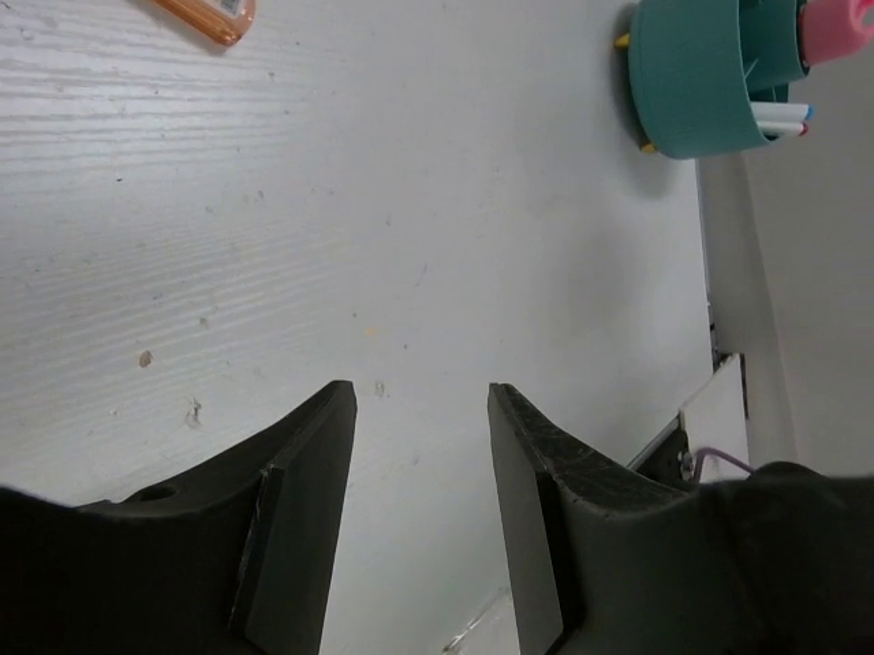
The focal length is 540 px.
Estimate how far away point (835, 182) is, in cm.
56.8
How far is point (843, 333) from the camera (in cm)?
60.1
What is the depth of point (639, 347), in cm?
47.4
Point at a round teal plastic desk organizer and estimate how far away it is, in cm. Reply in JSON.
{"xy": [690, 68], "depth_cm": 38.7}
